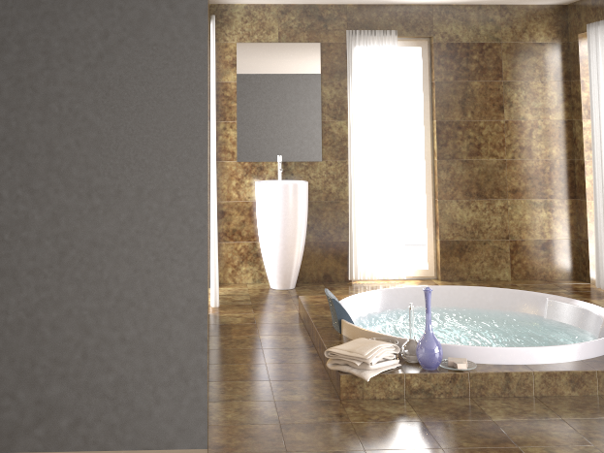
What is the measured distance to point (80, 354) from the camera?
3.80 metres

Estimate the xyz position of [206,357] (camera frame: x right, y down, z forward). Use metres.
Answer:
(-0.42, 0.55, 3.86)

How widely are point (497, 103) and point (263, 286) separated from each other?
8.84 feet

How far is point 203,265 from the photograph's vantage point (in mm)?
3815

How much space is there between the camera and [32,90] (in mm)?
3643

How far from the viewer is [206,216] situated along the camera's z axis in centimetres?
379

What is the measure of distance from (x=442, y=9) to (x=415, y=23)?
29cm

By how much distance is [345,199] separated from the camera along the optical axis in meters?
7.73

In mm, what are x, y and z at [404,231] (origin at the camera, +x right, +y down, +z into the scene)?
(1228, 32, 10459)

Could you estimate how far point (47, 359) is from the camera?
379 centimetres

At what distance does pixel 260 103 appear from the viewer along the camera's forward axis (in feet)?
24.7

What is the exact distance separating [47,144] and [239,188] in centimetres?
398

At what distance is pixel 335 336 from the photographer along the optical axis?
5.36 metres

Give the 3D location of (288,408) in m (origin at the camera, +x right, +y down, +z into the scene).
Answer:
(-0.07, 0.87, 4.44)

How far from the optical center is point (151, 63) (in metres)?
3.68

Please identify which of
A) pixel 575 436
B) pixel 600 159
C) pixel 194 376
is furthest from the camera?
pixel 600 159

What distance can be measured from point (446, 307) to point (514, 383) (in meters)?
1.76

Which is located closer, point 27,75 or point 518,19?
point 27,75

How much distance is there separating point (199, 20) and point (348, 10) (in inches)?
161

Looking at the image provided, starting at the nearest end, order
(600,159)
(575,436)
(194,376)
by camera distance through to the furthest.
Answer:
(194,376), (575,436), (600,159)

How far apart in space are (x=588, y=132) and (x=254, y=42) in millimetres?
3097

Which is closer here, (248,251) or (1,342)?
(1,342)

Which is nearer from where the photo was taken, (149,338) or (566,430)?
(149,338)
